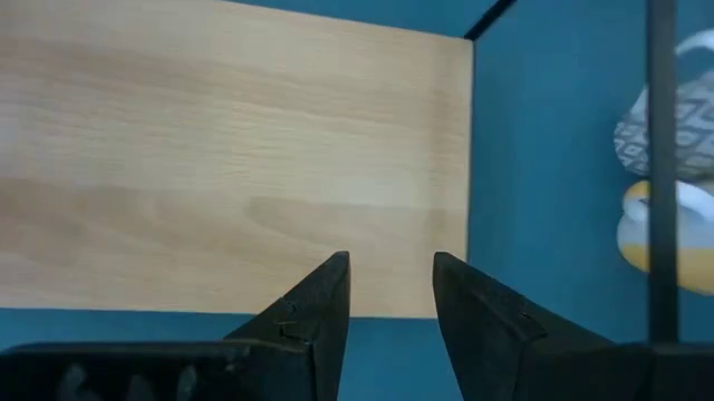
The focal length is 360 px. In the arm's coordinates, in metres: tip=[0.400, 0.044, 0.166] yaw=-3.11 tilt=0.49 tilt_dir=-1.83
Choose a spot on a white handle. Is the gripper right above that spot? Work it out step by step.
White handle: at (697, 38)
Where the gripper would land: (347, 257)
Offset right in the image ≈ 0.232 m
Offset up in the image ≈ 0.146 m
Image right, in the arm's axes = (cos(yaw), sin(yaw)) = (cos(-3.11), sin(-3.11)) = (-1.000, -0.032)
Image up, in the arm's axes = (-sin(yaw), cos(yaw)) = (0.032, -1.000)
Move = offset right · image right + offset up · image up = 0.232 · (-1.000, -0.032) + 0.146 · (0.032, -1.000) = (-0.227, -0.153) m
New position = tip + move = (0.400, 0.044) + (-0.227, -0.153) = (0.173, -0.109) m
Length of the move = √((-0.227)² + (-0.153)²) = 0.274 m
Lined up (within 0.02 m)? 0.274 ≥ 0.02, so no
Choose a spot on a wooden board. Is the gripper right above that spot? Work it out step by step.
Wooden board: at (234, 135)
Where the gripper would land: (347, 257)
Offset right in the image ≈ -0.072 m
Offset up in the image ≈ 0.075 m
Image right, in the arm's axes = (cos(yaw), sin(yaw)) = (cos(-3.11), sin(-3.11)) = (-1.000, -0.032)
Image up, in the arm's axes = (-sin(yaw), cos(yaw)) = (0.032, -1.000)
Move = offset right · image right + offset up · image up = -0.072 · (-1.000, -0.032) + 0.075 · (0.032, -1.000) = (0.074, -0.073) m
New position = tip + move = (0.400, 0.044) + (0.074, -0.073) = (0.474, -0.029) m
Length of the move = √(0.074² + (-0.073)²) = 0.104 m
Lined up (within 0.02 m)? 0.104 ≥ 0.02, so no
